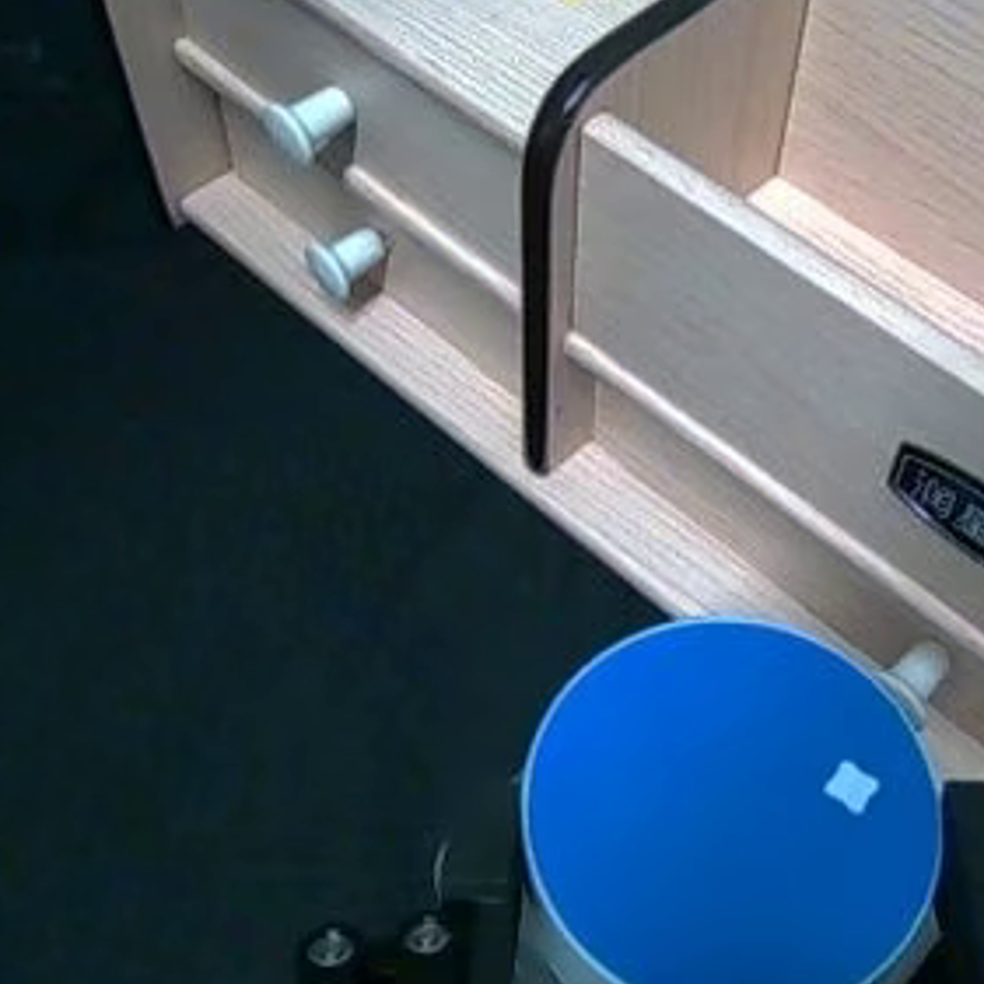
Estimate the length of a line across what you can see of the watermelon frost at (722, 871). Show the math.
Real size ~ 4.5 cm
Edges: (524, 864), (937, 879)
Size in the image = sqrt((937 - 524)**2 + (879 - 864)**2) = 413 px
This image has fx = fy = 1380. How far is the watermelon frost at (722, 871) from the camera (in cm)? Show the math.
Distance from the camera = focal length * real size / size in the image = 1380 * 4.5 / 413 = 15.0 cm
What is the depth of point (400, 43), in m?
0.223
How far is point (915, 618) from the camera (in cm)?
21.3
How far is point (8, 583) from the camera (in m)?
0.245
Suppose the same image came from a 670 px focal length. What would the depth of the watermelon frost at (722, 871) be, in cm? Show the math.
Distance from the camera = focal length * real size / size in the image = 670 * 4.5 / 413 = 7.3 cm
